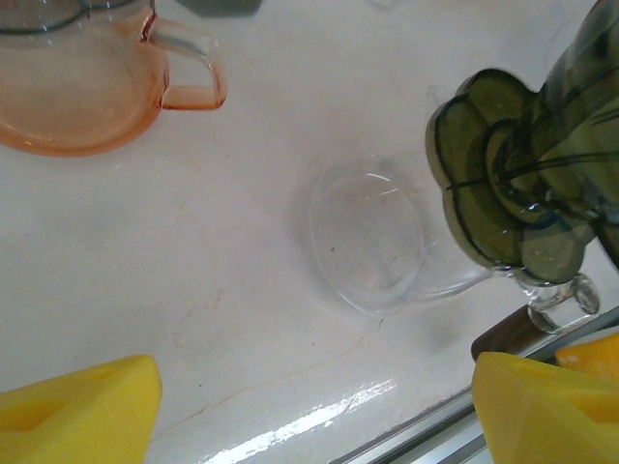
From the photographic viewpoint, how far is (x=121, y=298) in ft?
0.625

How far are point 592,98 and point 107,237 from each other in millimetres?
204

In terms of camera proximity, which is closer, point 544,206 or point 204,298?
point 544,206

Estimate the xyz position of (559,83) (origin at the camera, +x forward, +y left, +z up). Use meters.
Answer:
(0.107, -0.071, 0.042)

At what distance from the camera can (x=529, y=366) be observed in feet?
0.266

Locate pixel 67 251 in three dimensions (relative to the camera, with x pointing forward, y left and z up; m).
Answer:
(0.185, 0.119, -0.010)

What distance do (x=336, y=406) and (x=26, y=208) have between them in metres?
0.196

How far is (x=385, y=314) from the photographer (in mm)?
252

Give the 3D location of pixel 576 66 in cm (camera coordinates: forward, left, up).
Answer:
(9.8, -7.0, 4.3)

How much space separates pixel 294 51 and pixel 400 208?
0.444ft

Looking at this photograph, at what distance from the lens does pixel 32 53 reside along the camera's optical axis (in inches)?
7.76

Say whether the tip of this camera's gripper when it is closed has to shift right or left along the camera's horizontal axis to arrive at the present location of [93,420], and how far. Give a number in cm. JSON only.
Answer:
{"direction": "left", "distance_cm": 4.1}

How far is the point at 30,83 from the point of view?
0.631ft

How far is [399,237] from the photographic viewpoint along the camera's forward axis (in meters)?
0.270

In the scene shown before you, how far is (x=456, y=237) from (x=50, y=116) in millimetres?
204

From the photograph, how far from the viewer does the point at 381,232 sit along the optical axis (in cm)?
26.5

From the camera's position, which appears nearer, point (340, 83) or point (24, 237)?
point (24, 237)

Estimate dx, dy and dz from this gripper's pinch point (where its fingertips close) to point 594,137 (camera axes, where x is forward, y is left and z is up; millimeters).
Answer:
(4, -72, 59)

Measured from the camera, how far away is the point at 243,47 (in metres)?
0.252

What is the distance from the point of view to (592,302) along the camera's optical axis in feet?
0.546

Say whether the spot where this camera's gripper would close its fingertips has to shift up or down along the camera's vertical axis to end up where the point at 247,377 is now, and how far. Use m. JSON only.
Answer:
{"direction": "down", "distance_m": 0.045}

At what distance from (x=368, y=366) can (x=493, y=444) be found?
0.517ft

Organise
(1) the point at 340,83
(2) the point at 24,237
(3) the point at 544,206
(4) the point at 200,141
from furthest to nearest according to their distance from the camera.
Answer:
(1) the point at 340,83, (4) the point at 200,141, (2) the point at 24,237, (3) the point at 544,206

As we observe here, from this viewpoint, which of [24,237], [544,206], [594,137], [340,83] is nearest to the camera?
[594,137]

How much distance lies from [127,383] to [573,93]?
5.12 inches

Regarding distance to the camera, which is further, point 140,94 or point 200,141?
point 200,141

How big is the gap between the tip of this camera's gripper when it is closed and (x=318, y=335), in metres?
0.139
